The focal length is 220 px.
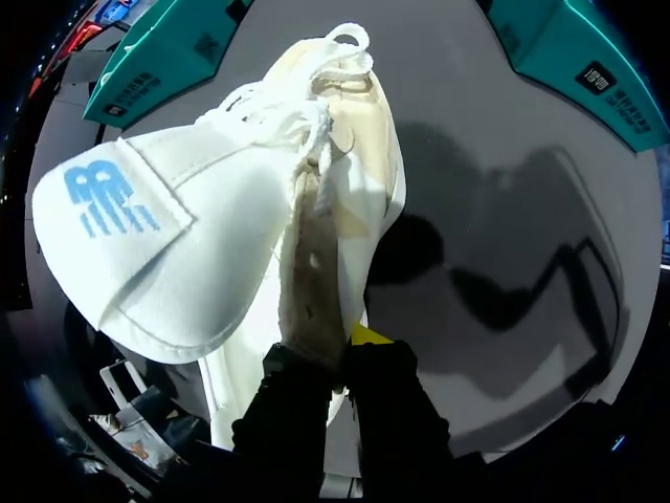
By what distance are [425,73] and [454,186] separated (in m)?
0.123

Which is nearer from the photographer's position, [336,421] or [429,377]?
[429,377]

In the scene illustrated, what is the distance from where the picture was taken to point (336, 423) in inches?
8.07

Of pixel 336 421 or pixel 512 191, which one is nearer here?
pixel 512 191

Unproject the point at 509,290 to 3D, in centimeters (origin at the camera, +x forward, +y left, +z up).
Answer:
(16.1, -16.0, -4.7)

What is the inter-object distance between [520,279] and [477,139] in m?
0.138

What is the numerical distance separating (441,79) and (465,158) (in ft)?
0.299

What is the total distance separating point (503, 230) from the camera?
16.1 centimetres

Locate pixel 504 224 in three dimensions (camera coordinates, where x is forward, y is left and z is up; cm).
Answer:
(16.1, -14.9, 1.5)

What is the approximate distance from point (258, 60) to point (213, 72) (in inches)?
3.04

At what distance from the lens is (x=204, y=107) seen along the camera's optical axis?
0.734 ft

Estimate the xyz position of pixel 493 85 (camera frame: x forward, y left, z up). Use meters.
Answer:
(0.150, -0.165, 0.167)

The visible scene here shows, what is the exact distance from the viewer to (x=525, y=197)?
15.3cm

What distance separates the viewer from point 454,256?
0.567 feet

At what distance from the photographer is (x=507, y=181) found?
6.19 inches

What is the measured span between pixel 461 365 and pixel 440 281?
9.6 cm

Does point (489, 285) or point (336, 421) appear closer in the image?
point (489, 285)

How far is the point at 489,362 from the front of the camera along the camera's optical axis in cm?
16.6

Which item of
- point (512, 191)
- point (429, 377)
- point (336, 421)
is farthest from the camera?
point (336, 421)

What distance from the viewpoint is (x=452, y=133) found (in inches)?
6.56

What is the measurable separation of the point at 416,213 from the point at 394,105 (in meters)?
0.105

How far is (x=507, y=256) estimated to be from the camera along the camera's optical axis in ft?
0.528

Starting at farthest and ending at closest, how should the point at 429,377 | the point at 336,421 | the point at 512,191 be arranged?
1. the point at 336,421
2. the point at 429,377
3. the point at 512,191
